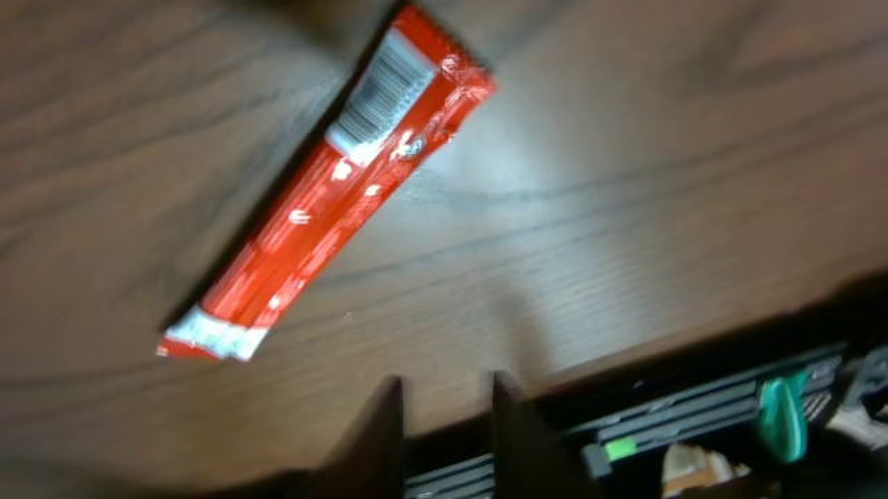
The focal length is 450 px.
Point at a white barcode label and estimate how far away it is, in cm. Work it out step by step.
Position in the image: (398, 75)
Edge pixels: (340, 149), (416, 48)
Span in pixels = √((416 − 340)² + (149 − 48)²) = 126 px
Real span ≈ 3.4 cm
Distance = focal length × real span / span in pixels = 450 × 3.4 / 126 = 12.1 cm
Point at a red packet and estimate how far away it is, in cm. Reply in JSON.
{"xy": [423, 85], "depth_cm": 11.9}
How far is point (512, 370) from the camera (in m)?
0.228
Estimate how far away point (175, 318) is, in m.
0.174
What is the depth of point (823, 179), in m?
0.172
